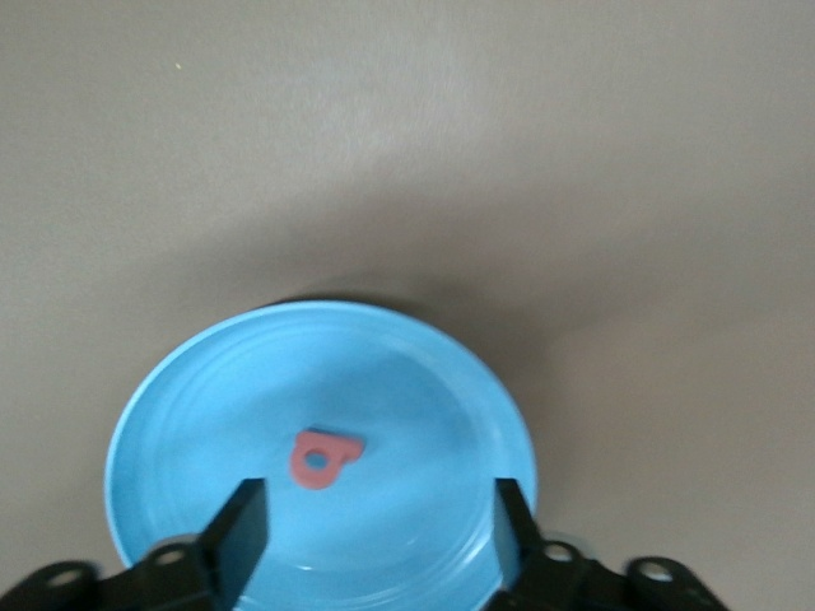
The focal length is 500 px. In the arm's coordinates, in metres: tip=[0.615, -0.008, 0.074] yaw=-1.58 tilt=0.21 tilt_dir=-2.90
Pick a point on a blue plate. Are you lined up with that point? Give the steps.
Blue plate: pixel (395, 535)
Going straight down, the gripper lands at: (381, 396)
Error right in the picture ≈ 0.004 m
Error up in the picture ≈ -0.079 m
Picture right, in the arm's axes = (cos(yaw), sin(yaw)) = (cos(-1.58), sin(-1.58)) = (-0.009, -1.000)
Picture up, in the arm's axes = (-sin(yaw), cos(yaw)) = (1.000, -0.009)
Move = error right × picture right + error up × picture up = 0.004 × (-0.009, -1.000) + (-0.079) × (1.000, -0.009) = (-0.079, -0.003) m
Target = tip + move = (0.615, -0.008) + (-0.079, -0.003) = (0.536, -0.011) m
Length of the move = √((-0.079)² + (-0.003)²) = 0.079 m
Lined up (within 0.02 m)? 0.079 ≥ 0.02, so no
